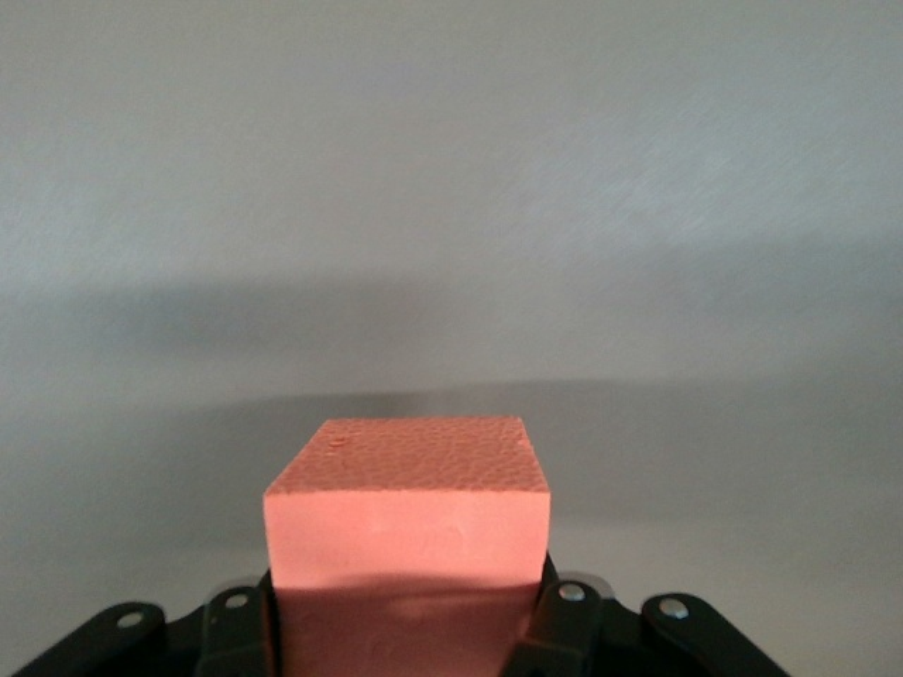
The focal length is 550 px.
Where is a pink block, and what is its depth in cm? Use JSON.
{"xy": [409, 522], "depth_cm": 10.8}
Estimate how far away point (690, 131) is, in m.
0.22
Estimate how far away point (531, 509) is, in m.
0.11
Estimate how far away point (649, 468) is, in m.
0.24
